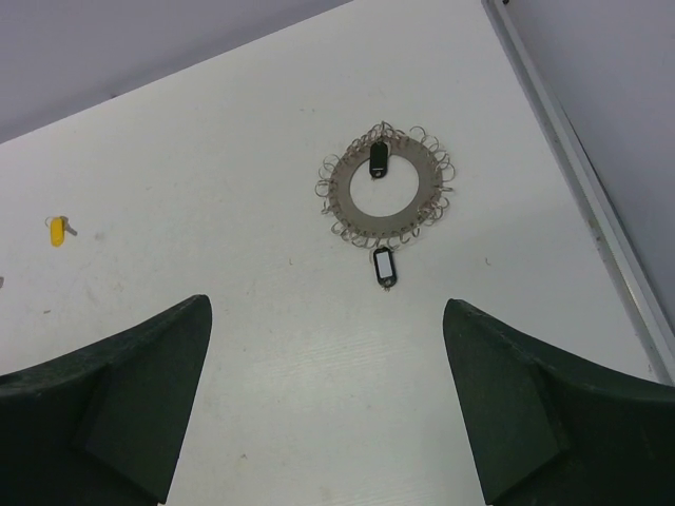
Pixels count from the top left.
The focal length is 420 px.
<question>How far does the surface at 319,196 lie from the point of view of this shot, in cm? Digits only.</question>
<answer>52.9</answer>
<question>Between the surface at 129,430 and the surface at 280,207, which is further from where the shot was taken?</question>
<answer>surface at 280,207</answer>
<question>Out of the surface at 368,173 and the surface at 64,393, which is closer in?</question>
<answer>surface at 64,393</answer>
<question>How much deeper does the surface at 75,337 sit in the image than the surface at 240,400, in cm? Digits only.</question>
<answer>9.2</answer>
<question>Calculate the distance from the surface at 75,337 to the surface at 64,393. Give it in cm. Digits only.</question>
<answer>59.8</answer>
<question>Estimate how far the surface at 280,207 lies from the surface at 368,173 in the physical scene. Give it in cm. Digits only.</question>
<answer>12.2</answer>
